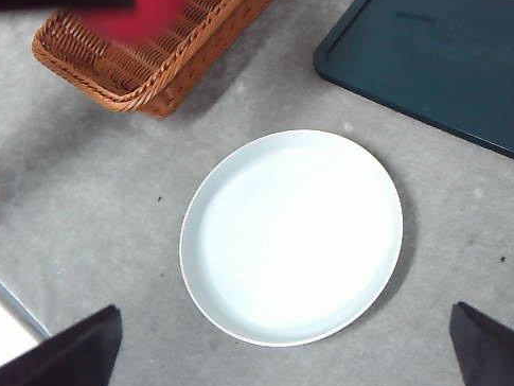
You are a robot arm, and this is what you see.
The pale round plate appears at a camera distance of 399 millimeters.
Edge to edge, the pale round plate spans 184 millimeters.
